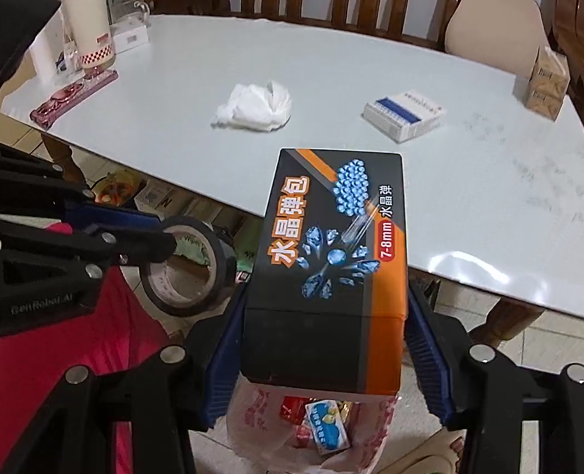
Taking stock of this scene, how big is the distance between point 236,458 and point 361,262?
0.66m

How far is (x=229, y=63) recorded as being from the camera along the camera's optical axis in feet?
1.58

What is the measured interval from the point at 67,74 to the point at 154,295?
0.62 m

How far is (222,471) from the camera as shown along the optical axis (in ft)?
1.84

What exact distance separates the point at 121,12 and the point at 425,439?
3.796ft

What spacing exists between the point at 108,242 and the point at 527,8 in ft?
4.64

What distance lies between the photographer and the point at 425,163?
12.69 inches

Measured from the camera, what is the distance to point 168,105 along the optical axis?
410 mm

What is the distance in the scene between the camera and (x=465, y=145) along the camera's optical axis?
338mm

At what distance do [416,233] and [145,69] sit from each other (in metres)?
0.50

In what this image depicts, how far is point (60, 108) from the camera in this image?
0.41 meters

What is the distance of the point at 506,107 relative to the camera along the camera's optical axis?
39.8cm

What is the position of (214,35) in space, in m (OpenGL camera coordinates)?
(-0.164, 0.389, -0.575)

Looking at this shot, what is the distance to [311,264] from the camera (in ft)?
0.35

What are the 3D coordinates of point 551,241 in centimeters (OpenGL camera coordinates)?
(23.9, -1.0, -25.1)

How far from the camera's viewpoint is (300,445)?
0.57m

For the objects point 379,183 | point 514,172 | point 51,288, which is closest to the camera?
point 51,288

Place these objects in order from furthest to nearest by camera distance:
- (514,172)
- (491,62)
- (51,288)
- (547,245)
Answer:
(491,62), (514,172), (547,245), (51,288)

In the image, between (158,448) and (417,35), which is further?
(417,35)

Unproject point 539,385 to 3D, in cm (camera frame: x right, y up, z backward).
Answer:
(6.0, -4.0, -6.3)

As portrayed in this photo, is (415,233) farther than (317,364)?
Yes

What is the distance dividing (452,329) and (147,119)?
422 mm

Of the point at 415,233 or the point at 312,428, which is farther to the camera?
the point at 312,428
